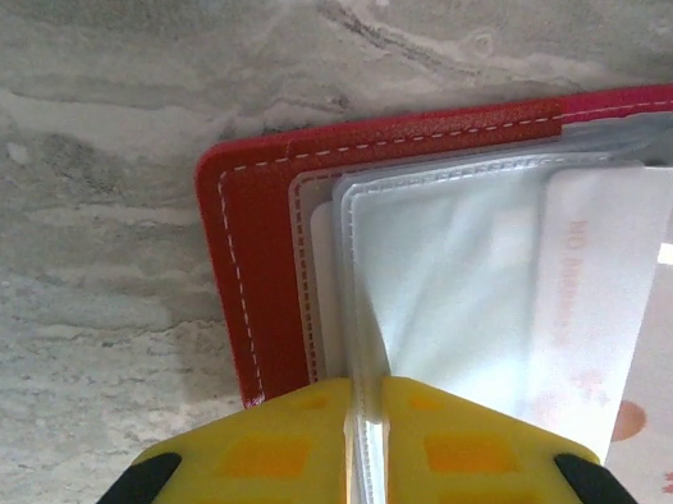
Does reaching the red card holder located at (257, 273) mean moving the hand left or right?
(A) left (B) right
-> (A)
